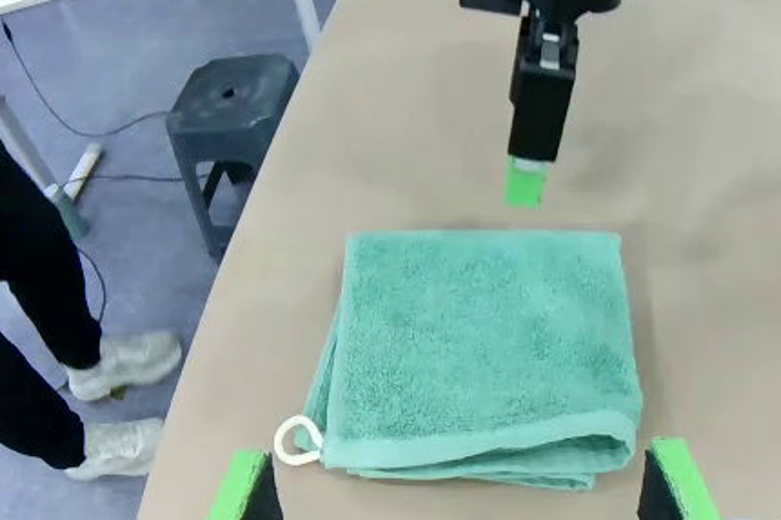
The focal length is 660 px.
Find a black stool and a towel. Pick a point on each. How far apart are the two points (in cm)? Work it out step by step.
Black stool: at (226, 115), depth ≈ 131.4 cm
Towel: at (480, 359), depth ≈ 41.0 cm
Offset in the image plane ≈ 64.8 cm
Depth offset = 131.4 - 41.0 = 90.4 cm
Distance = sqrt(offset in the image plane^2 + depth offset^2) = sqrt(64.8^2 + 90.4^2) = 111.2 cm
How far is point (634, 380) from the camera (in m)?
0.38
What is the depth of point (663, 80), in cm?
55.9
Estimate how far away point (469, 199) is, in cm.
49.1
